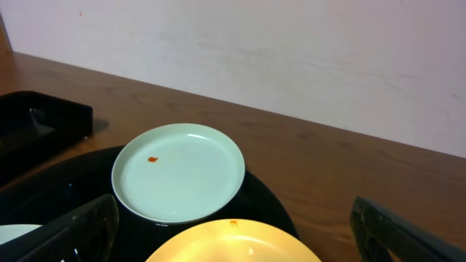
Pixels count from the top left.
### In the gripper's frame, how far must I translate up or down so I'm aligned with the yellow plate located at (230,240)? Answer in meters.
You'd move 0.149 m down.

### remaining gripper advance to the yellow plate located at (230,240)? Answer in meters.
It's 0.115 m.

